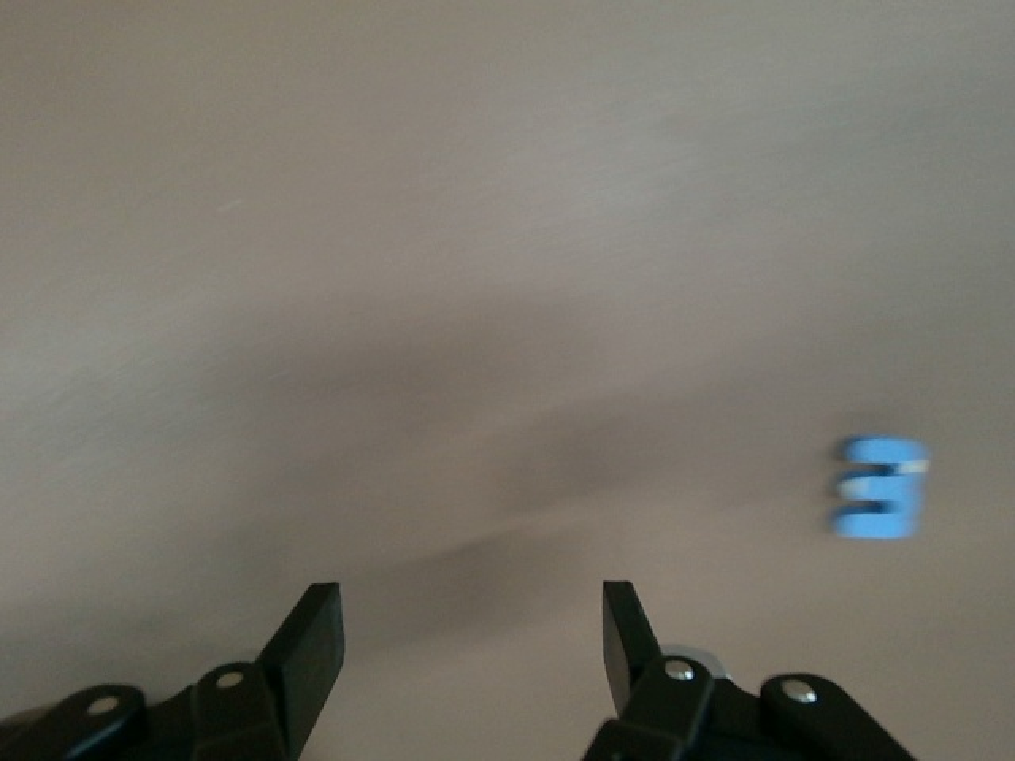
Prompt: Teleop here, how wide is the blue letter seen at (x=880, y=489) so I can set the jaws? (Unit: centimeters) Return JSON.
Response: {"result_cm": 3.4}

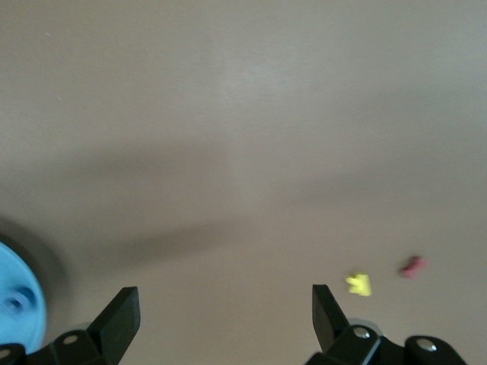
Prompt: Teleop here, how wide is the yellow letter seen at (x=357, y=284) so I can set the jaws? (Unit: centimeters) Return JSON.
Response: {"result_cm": 3.3}

